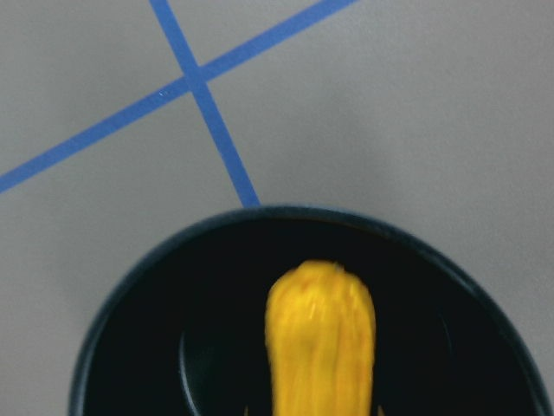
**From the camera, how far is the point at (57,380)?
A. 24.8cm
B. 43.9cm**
A.

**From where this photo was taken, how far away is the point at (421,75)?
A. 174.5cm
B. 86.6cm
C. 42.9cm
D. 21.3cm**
D.

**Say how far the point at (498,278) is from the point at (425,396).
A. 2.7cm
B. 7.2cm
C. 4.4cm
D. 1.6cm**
B.

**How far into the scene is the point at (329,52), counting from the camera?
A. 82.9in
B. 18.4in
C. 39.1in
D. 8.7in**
D.

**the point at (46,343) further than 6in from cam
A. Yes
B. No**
A.

